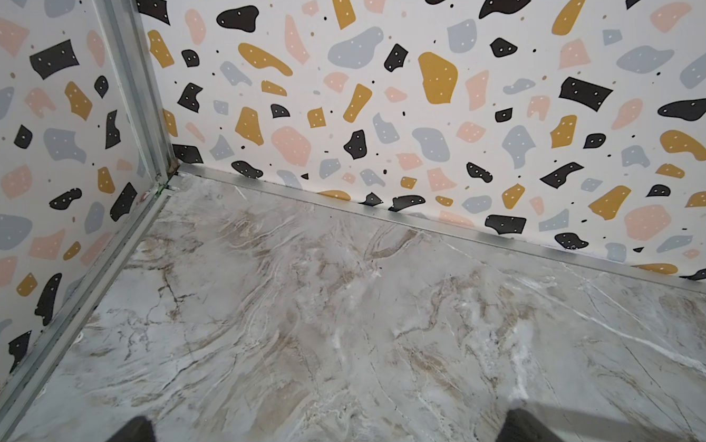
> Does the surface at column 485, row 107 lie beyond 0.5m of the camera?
no
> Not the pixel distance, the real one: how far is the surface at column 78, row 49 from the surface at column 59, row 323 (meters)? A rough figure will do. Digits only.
0.28
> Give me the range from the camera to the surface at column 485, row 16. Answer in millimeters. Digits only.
368
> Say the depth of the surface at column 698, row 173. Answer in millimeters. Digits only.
458
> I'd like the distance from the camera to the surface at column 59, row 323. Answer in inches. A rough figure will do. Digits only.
15
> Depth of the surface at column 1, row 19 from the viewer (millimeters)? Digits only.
276
